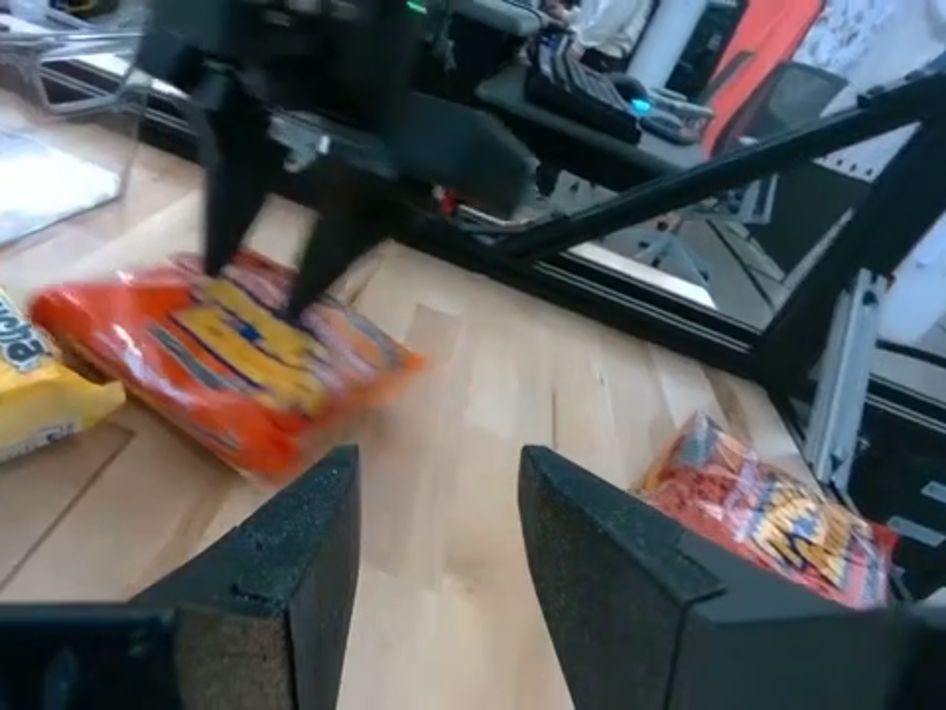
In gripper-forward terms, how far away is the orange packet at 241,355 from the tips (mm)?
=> Still 147 millimeters.
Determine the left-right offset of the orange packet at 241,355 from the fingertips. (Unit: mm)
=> That's 68 millimeters left.
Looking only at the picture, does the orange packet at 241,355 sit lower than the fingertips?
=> No.
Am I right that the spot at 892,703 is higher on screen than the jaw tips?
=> No.
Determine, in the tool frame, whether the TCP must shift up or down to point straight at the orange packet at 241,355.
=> Move down.
